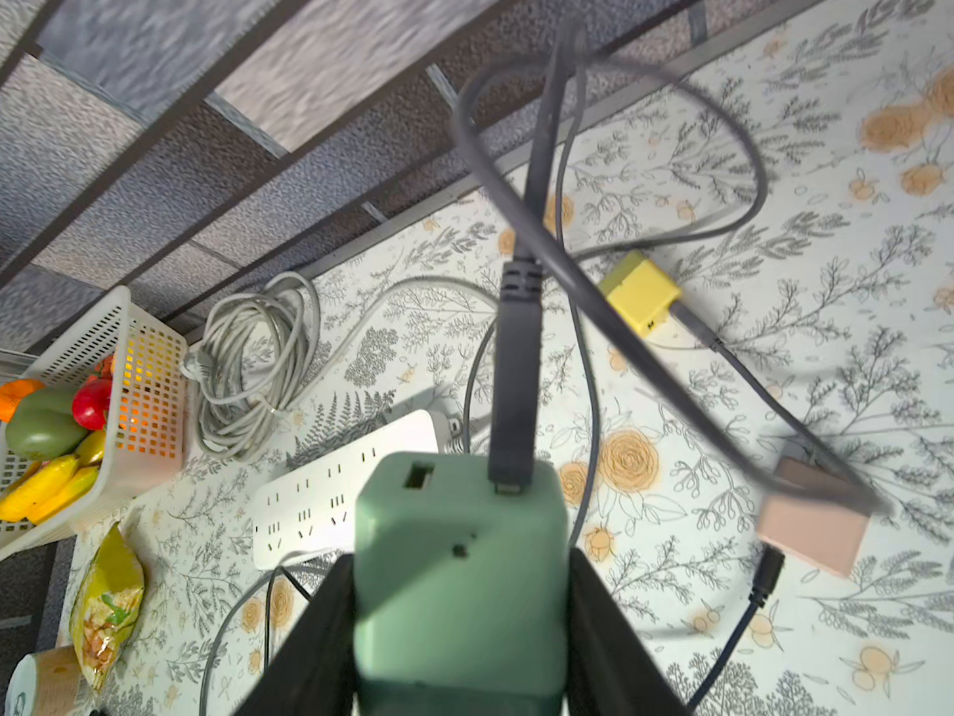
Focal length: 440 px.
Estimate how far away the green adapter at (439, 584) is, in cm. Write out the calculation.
True size ≈ 3.9 cm
Opposite edges: (354, 584), (567, 584)
Size in the image = 567 - 354 = 213 px
Distance = focal length * true size / size in the image = 440 * 3.9 / 213 = 8.1 cm
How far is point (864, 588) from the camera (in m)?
0.23
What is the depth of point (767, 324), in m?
0.28
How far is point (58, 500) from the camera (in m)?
0.57
